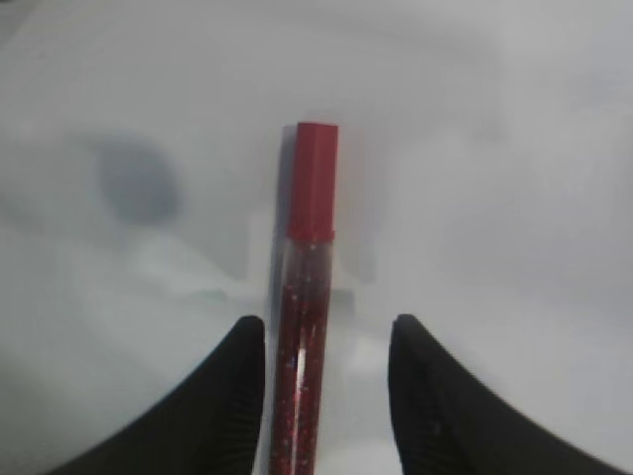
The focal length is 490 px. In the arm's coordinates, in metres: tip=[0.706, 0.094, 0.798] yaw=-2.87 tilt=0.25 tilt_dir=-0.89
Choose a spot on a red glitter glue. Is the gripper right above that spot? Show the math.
Red glitter glue: at (309, 298)
Going straight down, the gripper lands at: (332, 317)
Offset right in the image ≈ -0.006 m
Offset up in the image ≈ 0.007 m
Image right, in the arm's axes = (cos(yaw), sin(yaw)) = (cos(-2.87), sin(-2.87)) = (-0.963, -0.268)
Image up, in the arm's axes = (-sin(yaw), cos(yaw)) = (0.268, -0.963)
Move = offset right × image right + offset up × image up = -0.006 × (-0.963, -0.268) + 0.007 × (0.268, -0.963) = (0.008, -0.005) m
New position = tip + move = (0.706, 0.094) + (0.008, -0.005) = (0.714, 0.089) m
Distance to move = √(0.008² + (-0.005)²) = 0.009 m
Lined up (within 0.02 m)? 0.009 < 0.02, so yes
